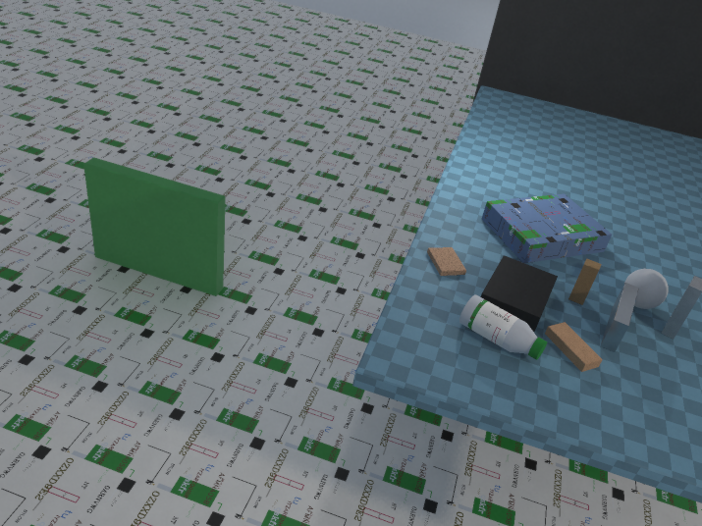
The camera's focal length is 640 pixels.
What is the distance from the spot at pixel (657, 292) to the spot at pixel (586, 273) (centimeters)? 11.8
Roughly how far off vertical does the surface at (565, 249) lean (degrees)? 0
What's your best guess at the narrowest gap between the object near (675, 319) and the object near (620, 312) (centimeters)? 5.8
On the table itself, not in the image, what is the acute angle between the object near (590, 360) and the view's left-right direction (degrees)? 65
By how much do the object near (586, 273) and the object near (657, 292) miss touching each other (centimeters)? 5.9
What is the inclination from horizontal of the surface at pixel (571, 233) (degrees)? 0
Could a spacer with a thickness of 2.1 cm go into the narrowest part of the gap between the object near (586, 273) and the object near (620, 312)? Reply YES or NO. YES
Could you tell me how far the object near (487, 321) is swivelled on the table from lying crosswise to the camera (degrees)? 38
